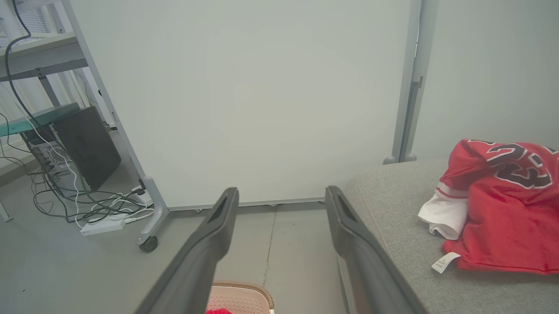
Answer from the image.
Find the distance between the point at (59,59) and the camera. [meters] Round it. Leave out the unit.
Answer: 0.76
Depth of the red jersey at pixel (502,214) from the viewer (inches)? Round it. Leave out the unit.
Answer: 9
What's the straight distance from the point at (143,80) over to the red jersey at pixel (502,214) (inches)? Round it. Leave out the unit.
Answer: 35
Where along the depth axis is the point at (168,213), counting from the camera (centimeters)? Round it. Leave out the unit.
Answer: 104
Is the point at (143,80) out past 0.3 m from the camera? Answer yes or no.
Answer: Yes.
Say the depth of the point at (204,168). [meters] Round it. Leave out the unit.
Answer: 0.84
